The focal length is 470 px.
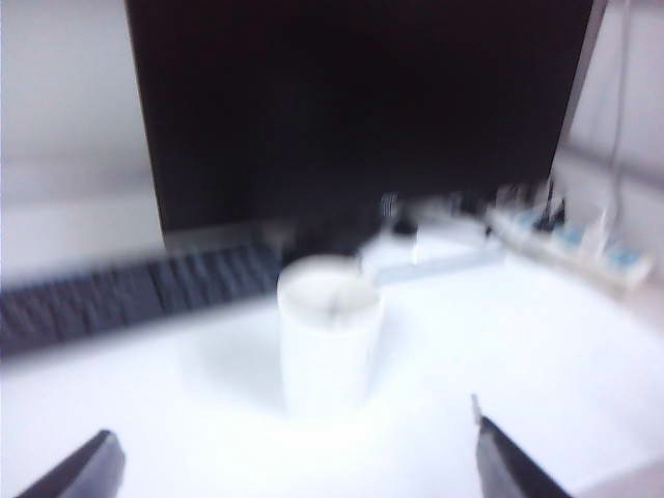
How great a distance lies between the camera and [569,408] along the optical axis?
1.420 feet

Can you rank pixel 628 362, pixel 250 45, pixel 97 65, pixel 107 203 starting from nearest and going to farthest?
pixel 250 45, pixel 628 362, pixel 97 65, pixel 107 203

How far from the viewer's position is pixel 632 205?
2.572 ft

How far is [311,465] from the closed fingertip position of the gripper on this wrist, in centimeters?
29.6

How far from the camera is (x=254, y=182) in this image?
501 millimetres

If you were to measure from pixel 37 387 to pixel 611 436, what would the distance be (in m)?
0.49

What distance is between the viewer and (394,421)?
404mm

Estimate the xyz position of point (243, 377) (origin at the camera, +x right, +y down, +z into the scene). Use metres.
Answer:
(-0.090, 0.117, 0.435)

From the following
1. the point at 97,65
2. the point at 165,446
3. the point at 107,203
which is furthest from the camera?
the point at 107,203

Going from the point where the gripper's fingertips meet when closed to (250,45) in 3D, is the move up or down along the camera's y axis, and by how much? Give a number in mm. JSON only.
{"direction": "up", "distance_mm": 224}

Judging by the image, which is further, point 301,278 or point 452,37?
point 452,37

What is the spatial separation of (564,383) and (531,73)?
1.197 ft

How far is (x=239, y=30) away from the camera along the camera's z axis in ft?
1.38

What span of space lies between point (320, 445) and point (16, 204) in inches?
18.85

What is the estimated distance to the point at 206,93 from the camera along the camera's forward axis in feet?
1.43

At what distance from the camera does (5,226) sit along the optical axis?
580 mm

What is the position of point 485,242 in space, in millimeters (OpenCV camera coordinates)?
(213, -12, 697)

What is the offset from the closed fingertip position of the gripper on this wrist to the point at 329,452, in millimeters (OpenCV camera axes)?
(0, 122, 278)

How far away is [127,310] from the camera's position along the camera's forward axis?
18.31 inches

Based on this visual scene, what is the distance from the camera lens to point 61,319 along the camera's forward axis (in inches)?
17.63

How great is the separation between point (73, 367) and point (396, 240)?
43.0 cm

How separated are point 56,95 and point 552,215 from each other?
0.74m

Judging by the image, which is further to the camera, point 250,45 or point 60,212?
point 60,212

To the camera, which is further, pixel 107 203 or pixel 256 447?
pixel 107 203

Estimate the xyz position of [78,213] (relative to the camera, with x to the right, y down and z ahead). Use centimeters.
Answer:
(-33.8, -4.8, 61.1)

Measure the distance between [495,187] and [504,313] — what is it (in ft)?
0.64

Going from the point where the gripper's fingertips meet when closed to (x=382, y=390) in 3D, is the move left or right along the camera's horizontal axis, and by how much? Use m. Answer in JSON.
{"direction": "right", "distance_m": 0.047}
